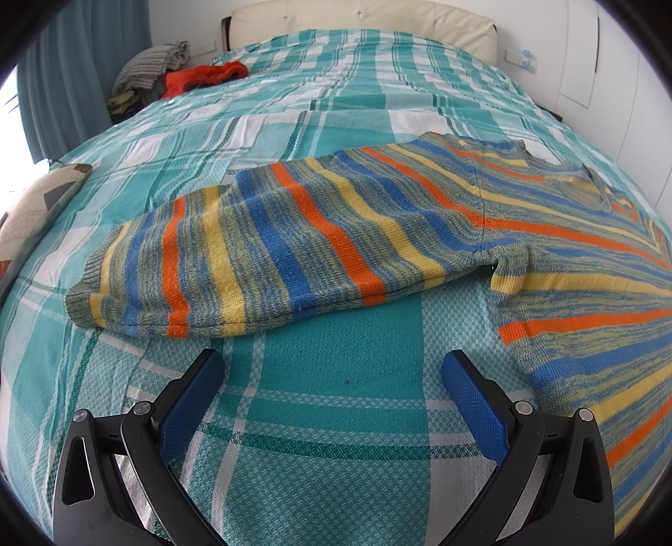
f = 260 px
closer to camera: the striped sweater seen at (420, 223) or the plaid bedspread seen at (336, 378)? the plaid bedspread
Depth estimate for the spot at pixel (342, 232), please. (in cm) 12.4 cm
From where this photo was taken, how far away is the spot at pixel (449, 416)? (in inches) 3.0 in
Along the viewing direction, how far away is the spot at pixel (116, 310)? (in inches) 4.0 in
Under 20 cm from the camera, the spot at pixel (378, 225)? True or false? true
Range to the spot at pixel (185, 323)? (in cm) 10.0 cm
